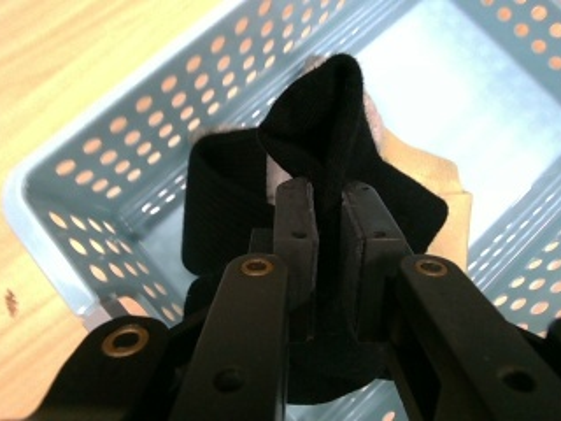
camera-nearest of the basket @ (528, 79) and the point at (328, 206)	The point at (328, 206)
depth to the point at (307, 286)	8.5 cm
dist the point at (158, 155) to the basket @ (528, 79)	24.9 cm
